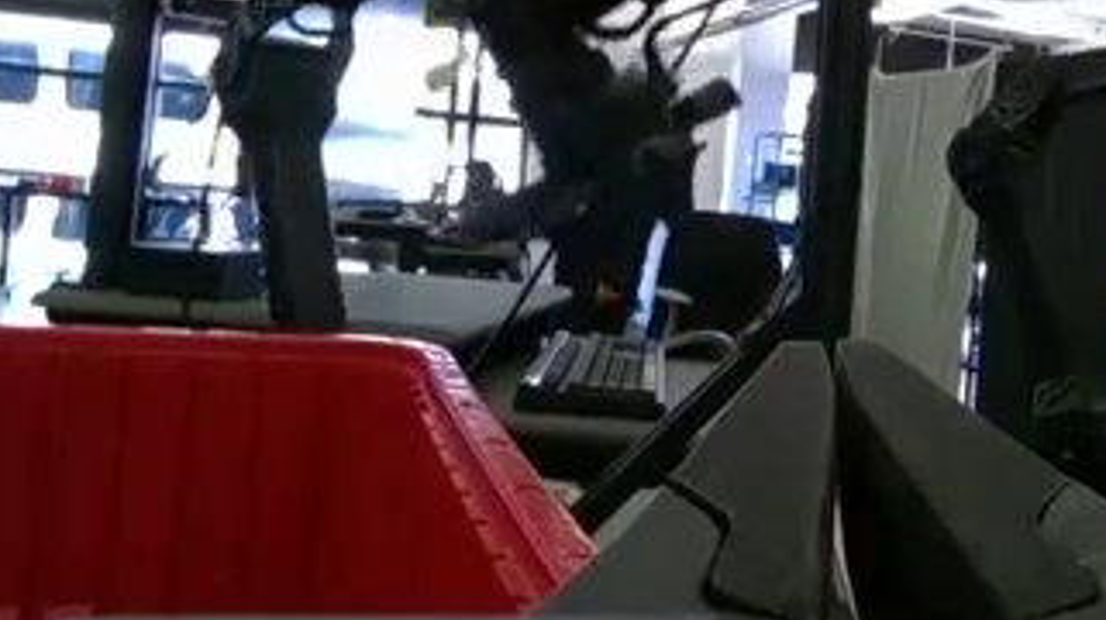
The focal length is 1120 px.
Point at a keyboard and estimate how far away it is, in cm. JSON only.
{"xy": [597, 373], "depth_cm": 126.2}
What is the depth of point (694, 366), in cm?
152.6
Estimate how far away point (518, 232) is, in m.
0.64
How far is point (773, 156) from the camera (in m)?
5.54
